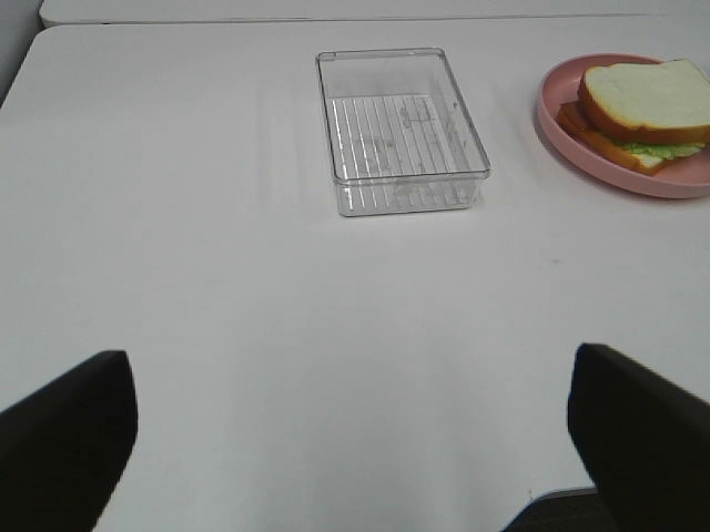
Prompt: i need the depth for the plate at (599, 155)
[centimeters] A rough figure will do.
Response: About 54 cm from the camera.

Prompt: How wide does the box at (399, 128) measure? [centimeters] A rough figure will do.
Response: About 14 cm.

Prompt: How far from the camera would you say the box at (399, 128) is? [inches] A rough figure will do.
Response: That's 22 in.

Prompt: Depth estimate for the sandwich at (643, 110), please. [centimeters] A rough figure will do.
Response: Estimated at 51 cm.

